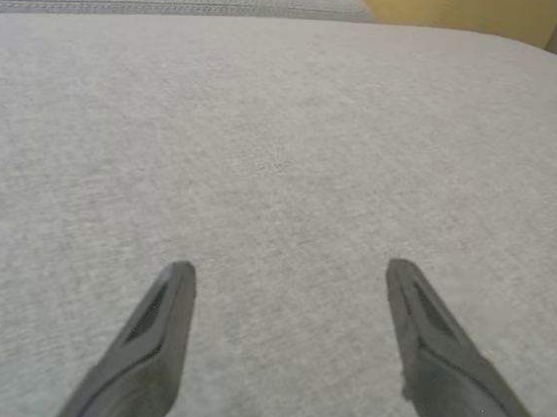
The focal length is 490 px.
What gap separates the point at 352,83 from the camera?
0.284 metres

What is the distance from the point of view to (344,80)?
0.283m

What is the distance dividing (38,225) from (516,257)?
0.169 metres

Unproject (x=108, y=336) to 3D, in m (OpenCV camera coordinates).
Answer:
(-0.042, 0.032, 0.120)

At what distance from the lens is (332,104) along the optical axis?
0.252m

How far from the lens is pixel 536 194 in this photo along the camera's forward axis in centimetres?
23.0

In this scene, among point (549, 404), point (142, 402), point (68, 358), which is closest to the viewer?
point (142, 402)

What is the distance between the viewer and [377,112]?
25.7 cm

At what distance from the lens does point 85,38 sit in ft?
0.870

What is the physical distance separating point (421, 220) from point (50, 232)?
5.13 inches

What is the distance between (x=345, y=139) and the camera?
8.78 inches

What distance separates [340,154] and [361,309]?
85mm

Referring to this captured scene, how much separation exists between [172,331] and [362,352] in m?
0.065

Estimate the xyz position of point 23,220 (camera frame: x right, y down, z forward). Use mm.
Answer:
(-75, 4, 143)

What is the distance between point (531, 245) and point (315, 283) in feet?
0.338

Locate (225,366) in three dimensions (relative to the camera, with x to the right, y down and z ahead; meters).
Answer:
(-0.013, 0.040, 0.121)

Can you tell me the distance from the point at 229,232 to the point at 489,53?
38.7cm

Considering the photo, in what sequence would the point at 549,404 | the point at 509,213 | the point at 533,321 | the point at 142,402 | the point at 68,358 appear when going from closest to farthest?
the point at 142,402 → the point at 68,358 → the point at 549,404 → the point at 533,321 → the point at 509,213

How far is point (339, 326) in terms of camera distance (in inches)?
5.48

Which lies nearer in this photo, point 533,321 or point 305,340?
point 305,340

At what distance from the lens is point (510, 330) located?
0.156 meters

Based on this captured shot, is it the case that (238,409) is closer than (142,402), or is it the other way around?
(142,402)

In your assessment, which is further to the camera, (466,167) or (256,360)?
(466,167)
